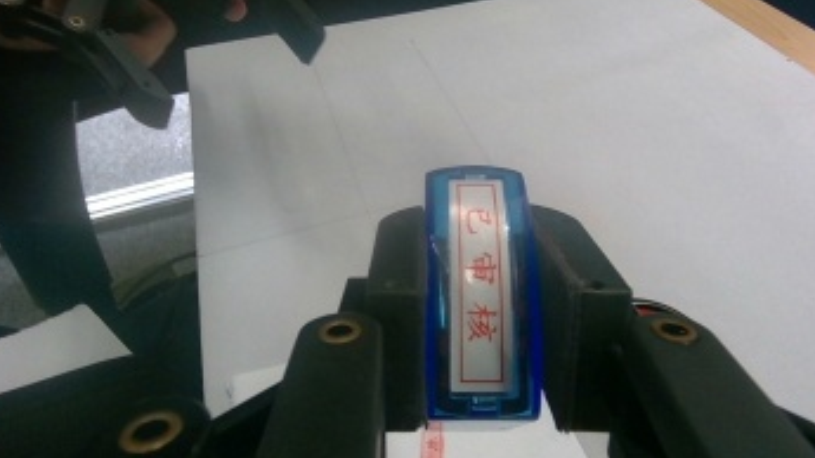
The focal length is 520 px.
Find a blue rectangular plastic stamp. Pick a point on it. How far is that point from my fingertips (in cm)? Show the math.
Where the fingertips would meet: at (469, 251), depth ≈ 11.2 cm
Blue rectangular plastic stamp: at (483, 326), depth ≈ 8.8 cm
Ahead = object depth − fingertip depth = 8.8 − 11.2 = -2.4 cm
Right of the fingertips ≈ 0.0 cm
Down from the fingertips ≈ 1.2 cm
Distance = √(ahead² + right² + down²) = √((-2.4)² + 0.0² + 1.2²) = 2.7 cm
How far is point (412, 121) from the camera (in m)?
0.395
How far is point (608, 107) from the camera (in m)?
0.402
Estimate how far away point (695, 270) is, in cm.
29.7
